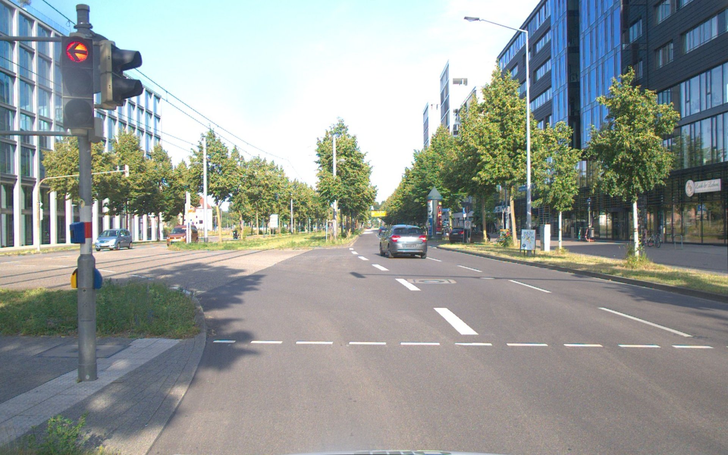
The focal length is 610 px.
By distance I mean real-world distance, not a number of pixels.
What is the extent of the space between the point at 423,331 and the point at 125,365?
410cm

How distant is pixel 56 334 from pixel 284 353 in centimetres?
322

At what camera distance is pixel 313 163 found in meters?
59.3

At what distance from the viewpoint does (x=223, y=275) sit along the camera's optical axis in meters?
18.3

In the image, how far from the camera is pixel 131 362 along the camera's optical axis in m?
6.69

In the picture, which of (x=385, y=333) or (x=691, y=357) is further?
(x=385, y=333)

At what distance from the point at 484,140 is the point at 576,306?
2501 cm

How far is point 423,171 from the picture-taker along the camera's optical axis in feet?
218

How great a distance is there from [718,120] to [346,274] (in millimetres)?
33241

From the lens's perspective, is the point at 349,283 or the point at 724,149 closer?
the point at 349,283

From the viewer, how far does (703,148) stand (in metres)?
41.0

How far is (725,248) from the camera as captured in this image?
118 ft

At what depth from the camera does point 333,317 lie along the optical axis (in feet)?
33.2

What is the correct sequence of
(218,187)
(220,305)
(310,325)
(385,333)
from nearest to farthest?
1. (385,333)
2. (310,325)
3. (220,305)
4. (218,187)

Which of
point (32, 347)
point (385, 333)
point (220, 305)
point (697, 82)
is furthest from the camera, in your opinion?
point (697, 82)

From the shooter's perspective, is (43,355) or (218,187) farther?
(218,187)

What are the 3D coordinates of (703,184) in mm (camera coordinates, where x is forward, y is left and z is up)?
(39200, -21388, 2394)

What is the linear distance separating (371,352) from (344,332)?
1319 millimetres

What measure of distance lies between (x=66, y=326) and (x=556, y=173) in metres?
25.1

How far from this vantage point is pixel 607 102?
20818 millimetres

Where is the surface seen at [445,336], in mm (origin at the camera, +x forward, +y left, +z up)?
(8439, -1041, -1481)

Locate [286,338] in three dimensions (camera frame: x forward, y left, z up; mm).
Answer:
(8311, 1130, -1487)

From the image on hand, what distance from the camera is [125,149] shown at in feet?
219
